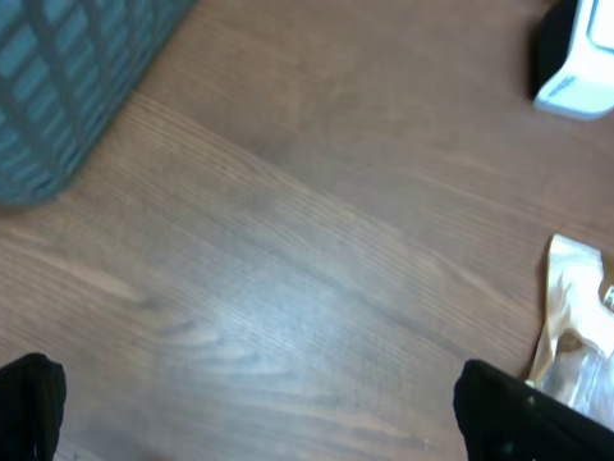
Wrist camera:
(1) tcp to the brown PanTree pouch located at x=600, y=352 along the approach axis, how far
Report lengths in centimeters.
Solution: 21 cm from the fingertips.
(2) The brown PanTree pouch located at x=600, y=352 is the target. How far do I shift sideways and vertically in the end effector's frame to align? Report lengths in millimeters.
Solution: You'd move 309 mm right and 188 mm down.
